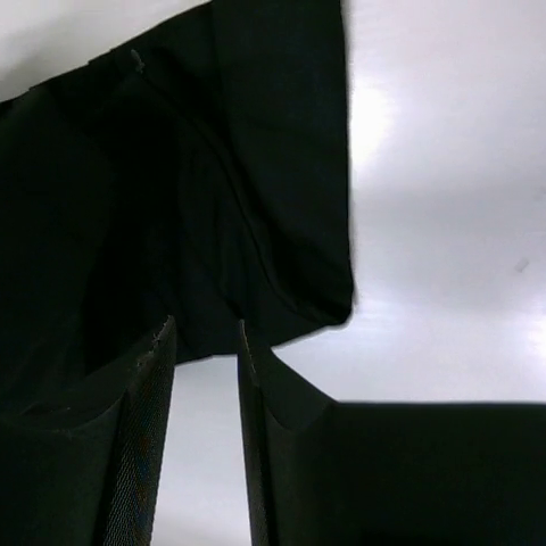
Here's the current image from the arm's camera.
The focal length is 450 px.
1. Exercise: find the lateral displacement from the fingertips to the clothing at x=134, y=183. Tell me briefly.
Close to 0.050 m to the left.
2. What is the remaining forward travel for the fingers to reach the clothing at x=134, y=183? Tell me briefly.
Roughly 0.138 m ahead of the tips.
